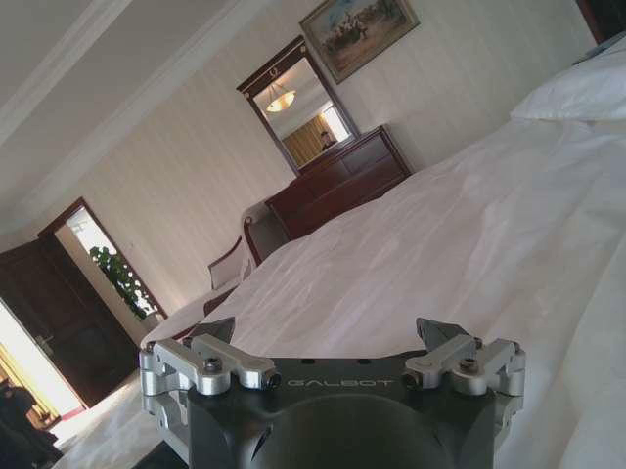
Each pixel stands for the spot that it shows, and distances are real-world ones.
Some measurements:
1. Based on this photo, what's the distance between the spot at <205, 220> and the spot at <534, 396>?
13.2 feet.
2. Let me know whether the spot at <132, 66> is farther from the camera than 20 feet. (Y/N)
N.
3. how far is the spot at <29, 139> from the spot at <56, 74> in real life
2.8 feet.
